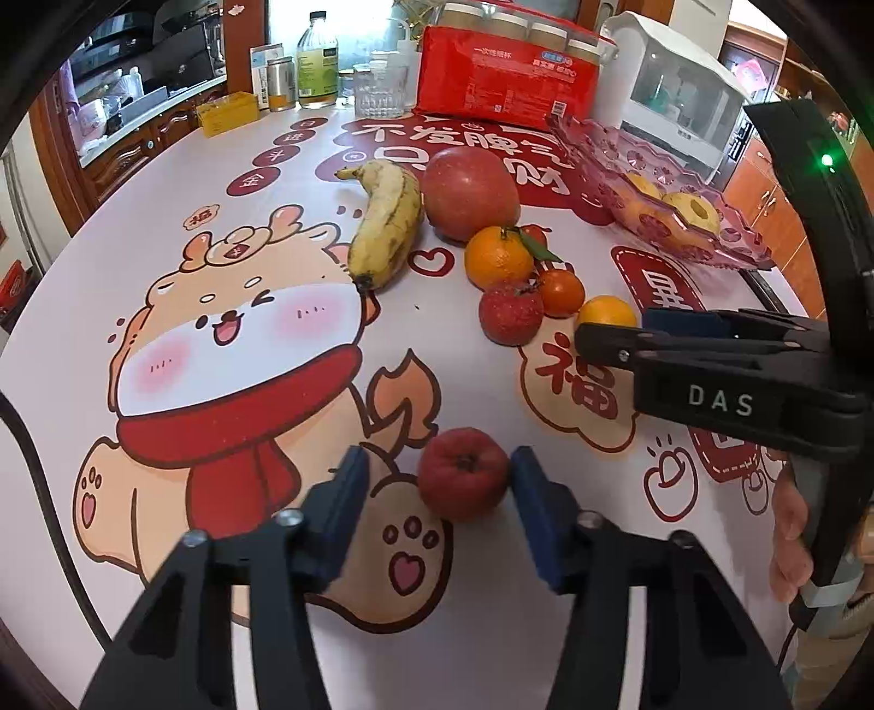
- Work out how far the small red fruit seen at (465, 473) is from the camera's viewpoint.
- Roughly 106 mm.
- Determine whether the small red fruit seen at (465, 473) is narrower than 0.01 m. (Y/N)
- N.
